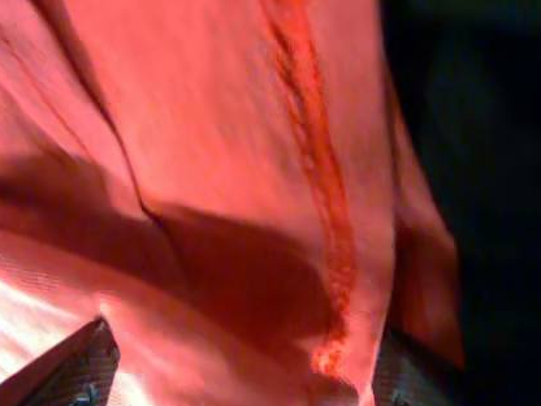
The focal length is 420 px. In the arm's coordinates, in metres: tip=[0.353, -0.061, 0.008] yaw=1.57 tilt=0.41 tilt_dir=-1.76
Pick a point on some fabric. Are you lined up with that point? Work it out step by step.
Fabric: pixel (122, 154)
Where the gripper would land: (250, 331)
Error right in the picture ≈ -0.027 m
Error up in the picture ≈ 0.042 m
Picture right, in the arm's axes = (cos(yaw), sin(yaw)) = (cos(1.57), sin(1.57)) = (0.001, 1.000)
Picture up, in the arm's axes = (-sin(yaw), cos(yaw)) = (-1.000, 0.001)
Move = error right × picture right + error up × picture up = -0.027 × (0.001, 1.000) + 0.042 × (-1.000, 0.001) = (-0.042, -0.027) m
New position = tip + move = (0.353, -0.061) + (-0.042, -0.027) = (0.311, -0.088) m
Length of the move = √((-0.042)² + (-0.027)²) = 0.050 m
Lined up (within 0.02 m)? 0.050 ≥ 0.02, so no
